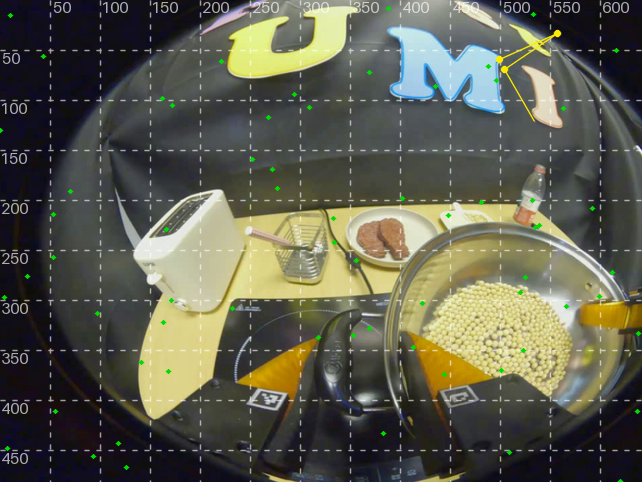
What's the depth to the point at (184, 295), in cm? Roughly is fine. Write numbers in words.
thirty-three centimetres

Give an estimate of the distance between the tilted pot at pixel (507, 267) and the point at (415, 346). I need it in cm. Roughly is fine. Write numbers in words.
eighteen centimetres

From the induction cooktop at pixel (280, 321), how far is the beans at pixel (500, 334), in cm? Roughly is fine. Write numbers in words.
twenty-eight centimetres

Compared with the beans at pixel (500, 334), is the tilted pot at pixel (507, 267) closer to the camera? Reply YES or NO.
NO

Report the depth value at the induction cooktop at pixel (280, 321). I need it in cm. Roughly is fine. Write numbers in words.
twenty-nine centimetres

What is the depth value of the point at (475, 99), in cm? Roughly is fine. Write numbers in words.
thirty-five centimetres

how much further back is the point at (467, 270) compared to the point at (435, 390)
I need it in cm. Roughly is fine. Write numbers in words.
thirteen centimetres

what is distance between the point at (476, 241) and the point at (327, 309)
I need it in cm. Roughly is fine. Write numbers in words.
twenty-two centimetres

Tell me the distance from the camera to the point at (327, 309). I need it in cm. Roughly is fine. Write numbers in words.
thirty centimetres

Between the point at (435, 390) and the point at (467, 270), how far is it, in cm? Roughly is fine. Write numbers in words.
eighteen centimetres

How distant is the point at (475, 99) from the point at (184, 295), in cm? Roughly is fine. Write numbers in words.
eighty-seven centimetres

